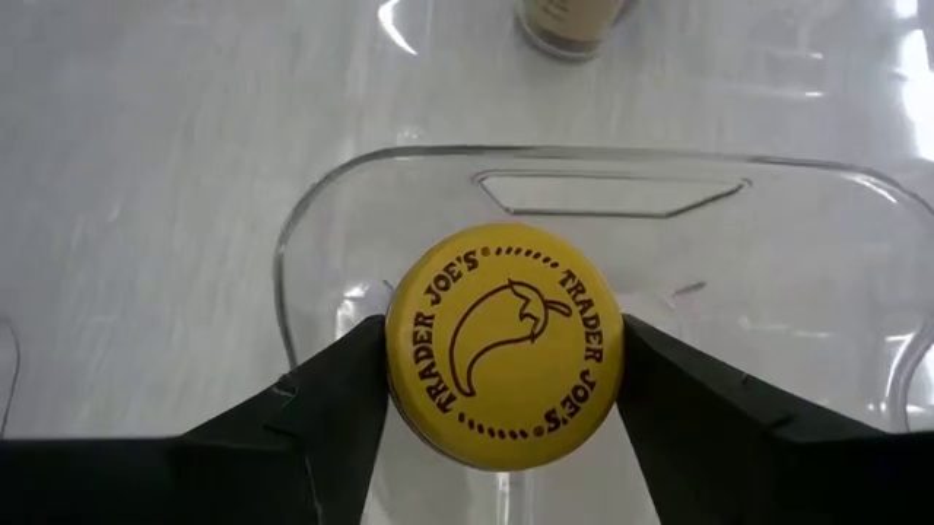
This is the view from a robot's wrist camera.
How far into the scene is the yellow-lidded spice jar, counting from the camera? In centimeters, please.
9.4

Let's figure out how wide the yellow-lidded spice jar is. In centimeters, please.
4.6

